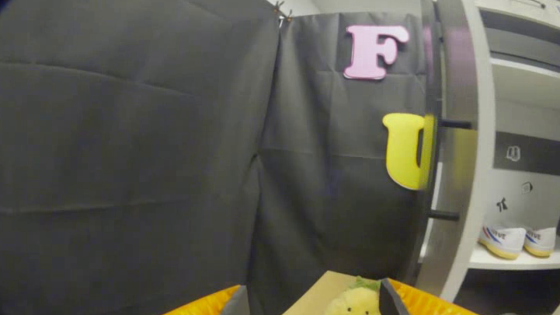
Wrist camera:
### The spot at 170,152 is how far from the camera?
Roughly 80.0 cm

### please estimate depth for the spot at 272,142
Roughly 116.7 cm

### The spot at 213,235 — depth?
Roughly 94.5 cm

### How far is the spot at 437,67 from me, looking through this camera?
Roughly 39.7 cm

### Estimate the camera's range to the spot at 365,195.
Roughly 97.7 cm

